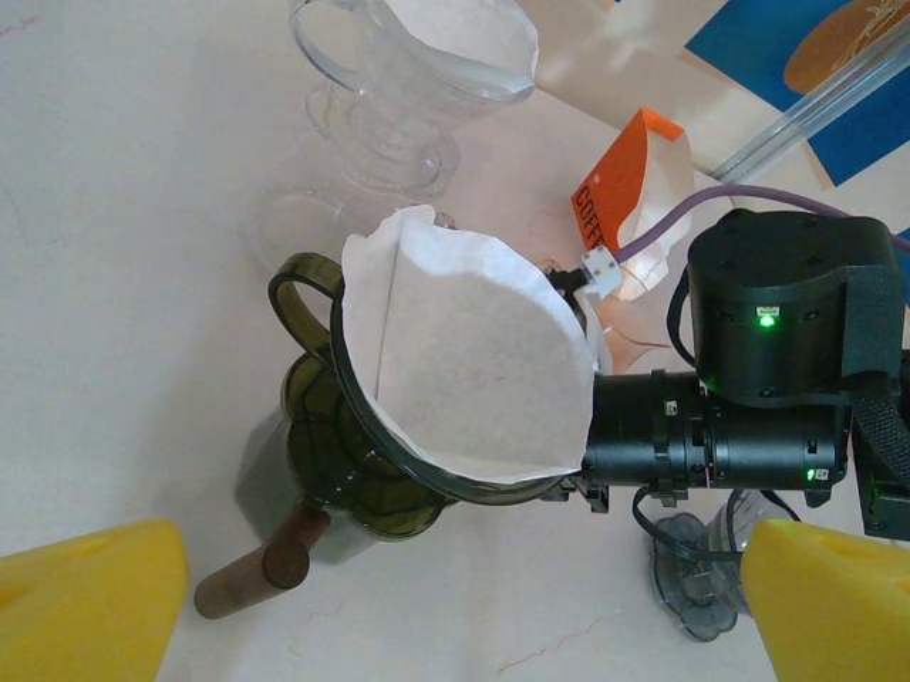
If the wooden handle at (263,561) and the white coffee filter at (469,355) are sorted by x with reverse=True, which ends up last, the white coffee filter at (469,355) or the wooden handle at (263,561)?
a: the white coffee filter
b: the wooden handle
b: the wooden handle
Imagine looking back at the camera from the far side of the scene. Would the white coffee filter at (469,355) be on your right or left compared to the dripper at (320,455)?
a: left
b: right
a: left
